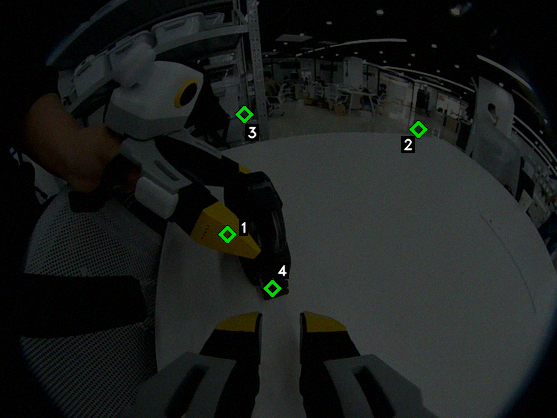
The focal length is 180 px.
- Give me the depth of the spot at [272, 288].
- About 16.1 cm.
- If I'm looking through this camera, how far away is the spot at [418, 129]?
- About 301.9 cm.
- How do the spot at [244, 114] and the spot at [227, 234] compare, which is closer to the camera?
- The spot at [227, 234].
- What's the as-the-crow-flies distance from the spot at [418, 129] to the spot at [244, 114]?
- About 423.2 cm.
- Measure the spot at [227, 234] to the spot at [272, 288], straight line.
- About 7.5 cm.
